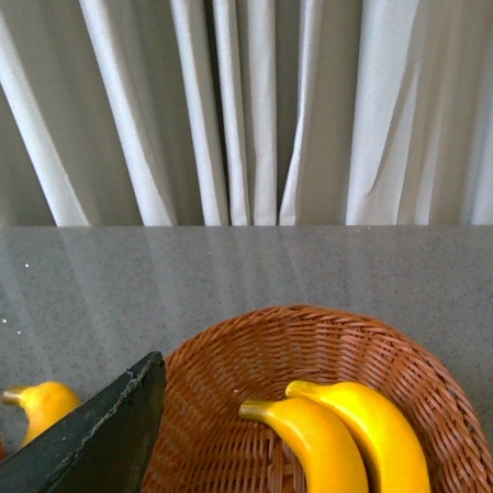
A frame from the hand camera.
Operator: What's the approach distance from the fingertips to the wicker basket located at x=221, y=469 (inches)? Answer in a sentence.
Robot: Looking down the gripper's axis, the fingertips are behind the wicker basket located at x=221, y=469 by 5.0 inches.
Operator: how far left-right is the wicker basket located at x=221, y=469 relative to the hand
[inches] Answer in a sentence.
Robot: Seen from the wrist camera, the wicker basket located at x=221, y=469 is offset from the fingertips by 2.9 inches left.
